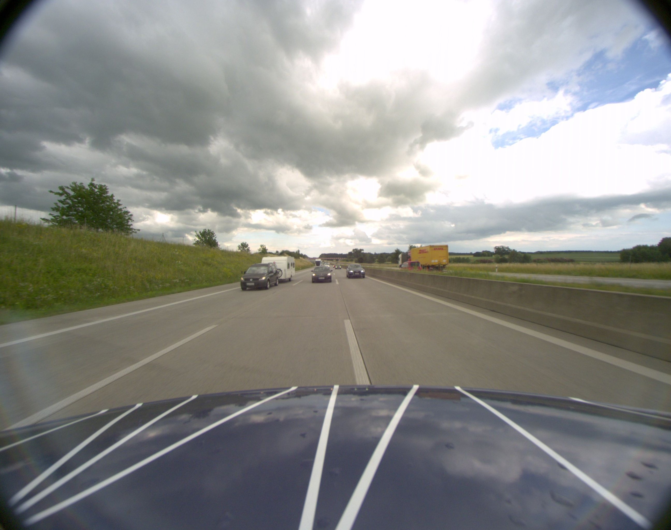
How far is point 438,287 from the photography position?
10.9 m

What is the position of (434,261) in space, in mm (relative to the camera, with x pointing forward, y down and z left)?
(30372, -764, -12583)

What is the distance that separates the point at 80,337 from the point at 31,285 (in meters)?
10.2

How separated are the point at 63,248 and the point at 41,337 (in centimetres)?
1581

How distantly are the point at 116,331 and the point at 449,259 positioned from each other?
100ft

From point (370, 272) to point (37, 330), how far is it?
27.4 metres

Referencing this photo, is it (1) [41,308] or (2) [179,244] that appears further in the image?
(2) [179,244]

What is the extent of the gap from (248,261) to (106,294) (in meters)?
37.5

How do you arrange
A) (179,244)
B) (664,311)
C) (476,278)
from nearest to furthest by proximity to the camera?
(664,311) → (476,278) → (179,244)

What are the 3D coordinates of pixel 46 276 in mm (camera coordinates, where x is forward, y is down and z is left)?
(12657, 490, 15571)

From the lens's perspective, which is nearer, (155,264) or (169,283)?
(169,283)

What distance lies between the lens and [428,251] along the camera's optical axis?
32281 mm

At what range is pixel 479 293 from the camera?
25.7 feet

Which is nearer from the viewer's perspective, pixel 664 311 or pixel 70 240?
pixel 664 311

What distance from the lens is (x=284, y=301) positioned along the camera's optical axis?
10968mm

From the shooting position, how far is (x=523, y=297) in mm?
6036

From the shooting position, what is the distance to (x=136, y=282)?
17.0 meters

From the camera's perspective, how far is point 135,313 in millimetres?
9114

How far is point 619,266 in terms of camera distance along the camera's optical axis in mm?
27957

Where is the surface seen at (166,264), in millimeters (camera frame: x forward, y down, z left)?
(23486, -362, 16968)

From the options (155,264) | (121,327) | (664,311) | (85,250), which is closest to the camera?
(664,311)

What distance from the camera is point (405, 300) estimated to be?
33.5 ft

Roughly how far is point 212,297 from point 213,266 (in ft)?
69.4
